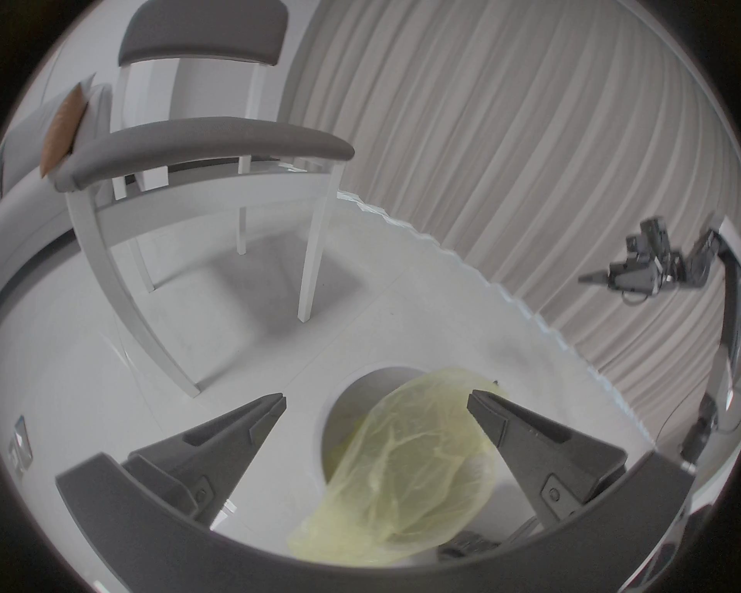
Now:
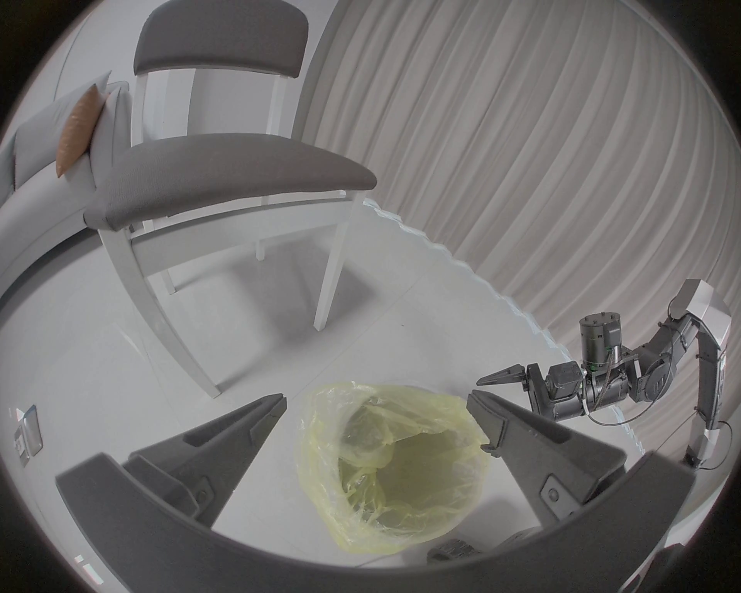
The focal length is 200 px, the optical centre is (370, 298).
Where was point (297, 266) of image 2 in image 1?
[280, 259]
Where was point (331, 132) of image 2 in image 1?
[312, 128]
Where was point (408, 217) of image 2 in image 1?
[393, 209]
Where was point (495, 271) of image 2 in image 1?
[483, 258]
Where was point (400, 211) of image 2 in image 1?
[384, 203]
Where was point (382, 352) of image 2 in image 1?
[372, 342]
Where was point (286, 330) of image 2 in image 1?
[269, 323]
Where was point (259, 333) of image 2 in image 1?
[240, 327]
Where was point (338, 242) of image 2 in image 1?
[317, 221]
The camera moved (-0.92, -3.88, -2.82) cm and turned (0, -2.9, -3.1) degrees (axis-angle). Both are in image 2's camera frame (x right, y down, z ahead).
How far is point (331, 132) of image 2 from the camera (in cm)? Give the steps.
In image 1: (312, 128)
Lens distortion: too large to triangulate
Depth by eye ≈ 131.6 cm
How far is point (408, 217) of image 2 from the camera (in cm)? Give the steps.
In image 1: (393, 209)
Lens distortion: small
Without the rotation = (393, 209) rotated by (0, 2.9, 3.1) degrees = (408, 210)
Parallax in y = 210 - 217 = -7 px, too small to triangulate
Depth by eye ≈ 133.8 cm
